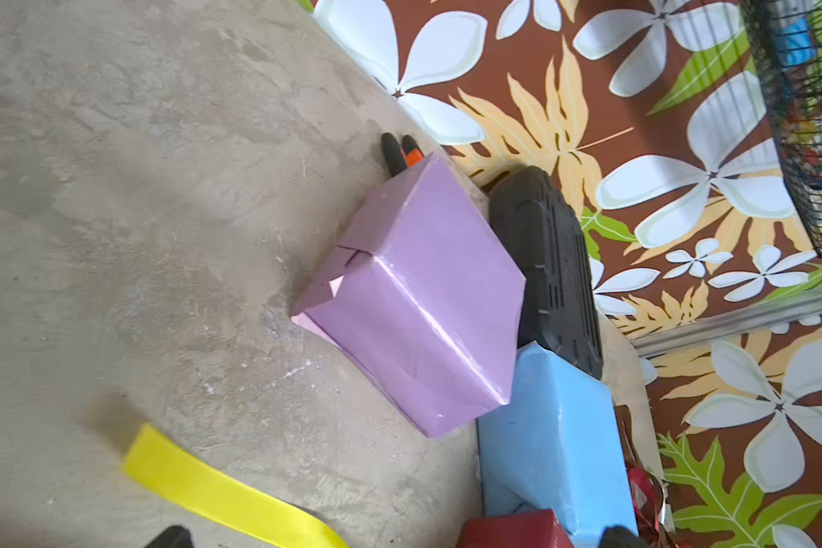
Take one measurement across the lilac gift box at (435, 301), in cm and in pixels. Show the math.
Real size ≈ 14.1 cm
Edges: (369, 378), (494, 234)
Size in pixels = √((494 − 369)² + (378 − 234)²) = 191 px
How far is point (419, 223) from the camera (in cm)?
25.9
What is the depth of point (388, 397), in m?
0.30
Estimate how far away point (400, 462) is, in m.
0.30
